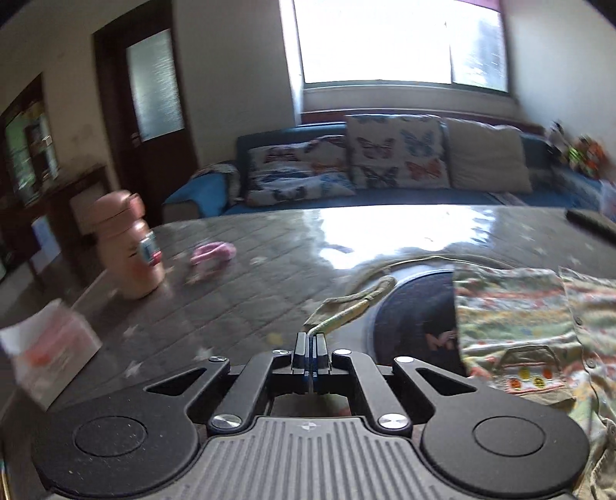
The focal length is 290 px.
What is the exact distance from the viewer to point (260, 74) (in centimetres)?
155.6

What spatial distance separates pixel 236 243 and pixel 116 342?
0.843 feet

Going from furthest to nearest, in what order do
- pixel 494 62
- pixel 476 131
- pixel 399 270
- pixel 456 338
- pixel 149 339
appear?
pixel 494 62
pixel 476 131
pixel 399 270
pixel 149 339
pixel 456 338

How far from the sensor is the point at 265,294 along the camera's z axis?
13.72 inches

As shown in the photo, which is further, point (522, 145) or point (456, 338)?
point (522, 145)

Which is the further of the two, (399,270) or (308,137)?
(308,137)

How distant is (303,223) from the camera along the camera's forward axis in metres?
0.510

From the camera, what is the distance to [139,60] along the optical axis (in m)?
1.643

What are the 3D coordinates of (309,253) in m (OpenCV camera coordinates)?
(-0.001, -0.026, 0.420)

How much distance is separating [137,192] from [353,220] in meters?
2.440

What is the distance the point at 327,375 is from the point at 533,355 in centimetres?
23.8

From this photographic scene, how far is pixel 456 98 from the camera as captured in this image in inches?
78.17

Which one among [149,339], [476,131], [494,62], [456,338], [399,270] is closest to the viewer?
[456,338]

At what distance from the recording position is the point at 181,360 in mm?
268

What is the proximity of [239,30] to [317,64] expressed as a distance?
92.5cm

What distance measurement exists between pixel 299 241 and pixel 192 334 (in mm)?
227

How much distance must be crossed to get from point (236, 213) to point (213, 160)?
0.717m

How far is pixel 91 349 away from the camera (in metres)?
0.266

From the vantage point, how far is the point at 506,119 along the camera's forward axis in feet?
5.699

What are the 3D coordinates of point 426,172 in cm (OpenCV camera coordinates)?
(69.5, -58.6, 154.2)

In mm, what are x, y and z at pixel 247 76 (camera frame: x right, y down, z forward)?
(-421, -1303, 1561)

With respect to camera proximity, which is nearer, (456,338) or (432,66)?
(456,338)

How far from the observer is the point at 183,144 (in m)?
1.961
